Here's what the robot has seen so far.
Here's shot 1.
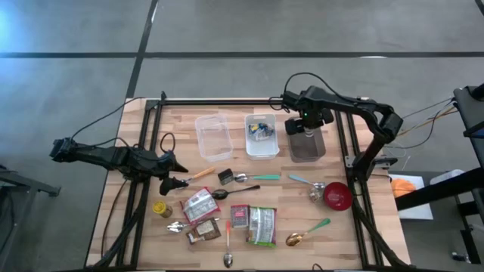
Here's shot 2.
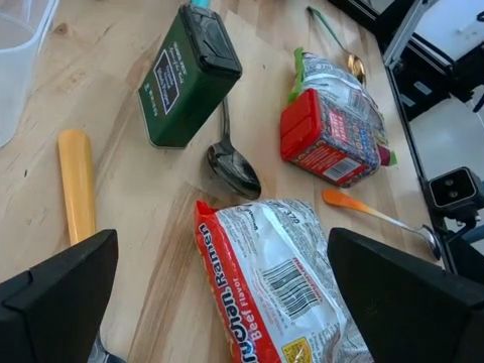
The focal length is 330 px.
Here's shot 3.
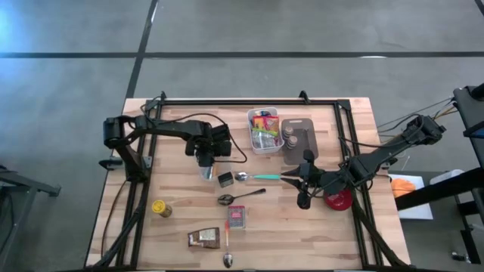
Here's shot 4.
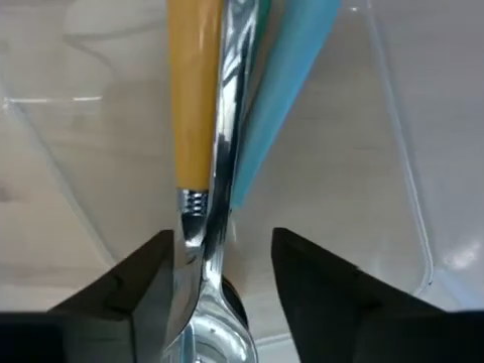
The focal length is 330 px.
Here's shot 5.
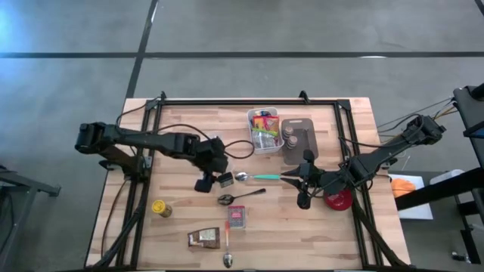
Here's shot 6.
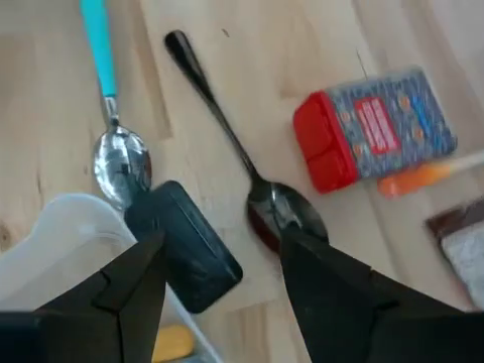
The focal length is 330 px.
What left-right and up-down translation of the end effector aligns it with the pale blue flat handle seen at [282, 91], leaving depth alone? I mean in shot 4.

right by 0.5 inches, then up by 1.9 inches

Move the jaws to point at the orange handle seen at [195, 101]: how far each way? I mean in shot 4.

left by 0.4 inches, then up by 1.8 inches

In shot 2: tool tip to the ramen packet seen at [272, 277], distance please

roughly 3.6 inches

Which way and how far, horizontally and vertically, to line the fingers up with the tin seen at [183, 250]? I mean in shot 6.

left by 0.6 inches, then down by 0.8 inches

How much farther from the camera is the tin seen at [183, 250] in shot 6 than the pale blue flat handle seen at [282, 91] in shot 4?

2.3 inches

